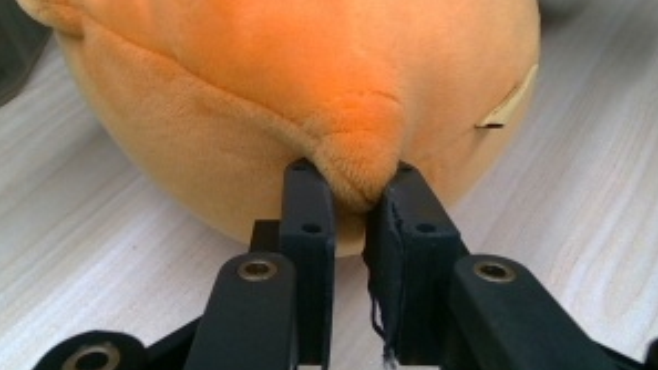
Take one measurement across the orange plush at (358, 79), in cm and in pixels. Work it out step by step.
Actual span ≈ 12.4 cm
Endpoints: (78, 79), (530, 79)
Span in pixels = 530 − 78 = 452 px
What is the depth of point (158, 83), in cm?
10.8
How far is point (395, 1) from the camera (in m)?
0.10
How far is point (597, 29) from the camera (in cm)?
23.8
